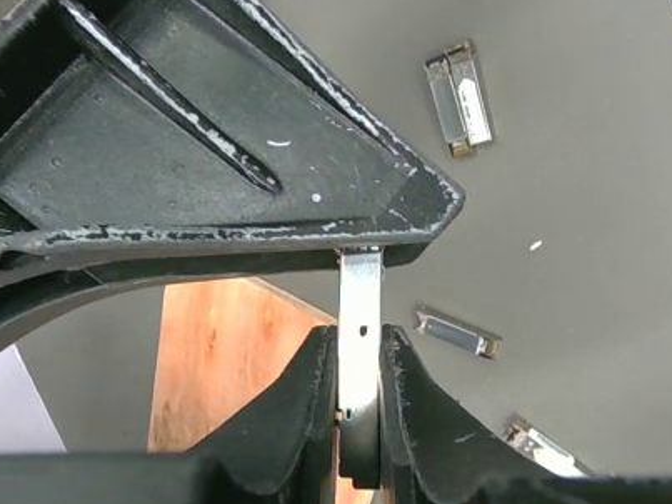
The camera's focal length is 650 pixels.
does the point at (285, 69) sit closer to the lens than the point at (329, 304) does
Yes.
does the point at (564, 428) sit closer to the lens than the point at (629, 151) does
No.
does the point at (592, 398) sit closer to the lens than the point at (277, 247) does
No.
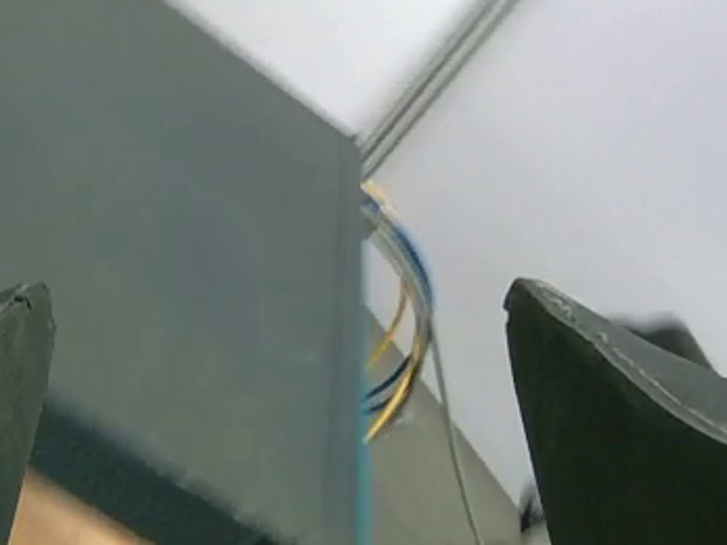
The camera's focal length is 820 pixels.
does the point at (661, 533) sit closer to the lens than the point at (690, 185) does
Yes.
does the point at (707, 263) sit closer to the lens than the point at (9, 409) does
No.
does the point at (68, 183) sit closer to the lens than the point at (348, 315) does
Yes.
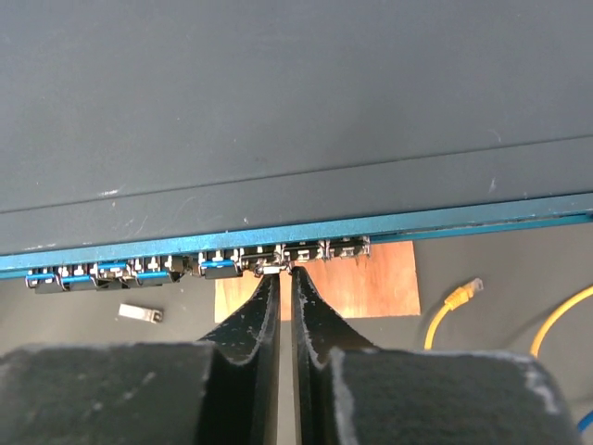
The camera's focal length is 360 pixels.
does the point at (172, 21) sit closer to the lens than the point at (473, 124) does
No.
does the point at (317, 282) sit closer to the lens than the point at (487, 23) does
No.
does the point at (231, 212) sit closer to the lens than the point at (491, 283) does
Yes.
